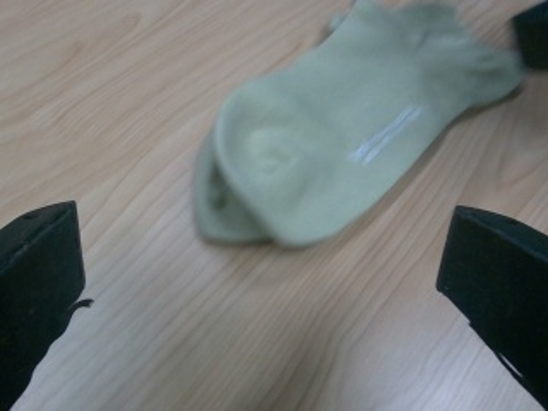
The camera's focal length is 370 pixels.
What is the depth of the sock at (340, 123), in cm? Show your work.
True span ≈ 7.9 cm
Edge pixels: (292, 65), (392, 185)
Span in pixels = √((392 - 292)² + (185 - 65)²) = 156 px
Distance = focal length · true span / span in pixels = 370 · 7.9 / 156 = 18.7 cm
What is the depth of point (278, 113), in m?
0.170
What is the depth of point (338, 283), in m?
0.143
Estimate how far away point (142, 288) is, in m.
0.141
